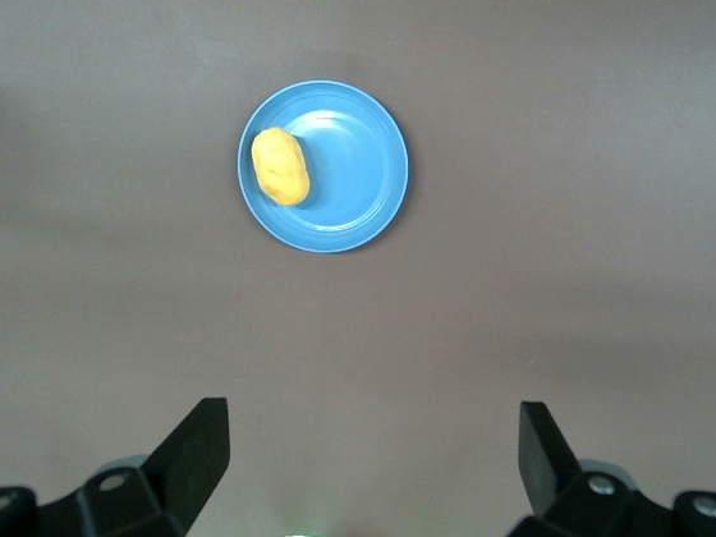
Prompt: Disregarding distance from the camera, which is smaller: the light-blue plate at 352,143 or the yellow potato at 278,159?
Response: The yellow potato.

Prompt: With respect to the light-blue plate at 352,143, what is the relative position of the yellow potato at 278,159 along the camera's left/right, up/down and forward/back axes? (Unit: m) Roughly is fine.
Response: Left 0.08 m, down 0.02 m and back 0.05 m.

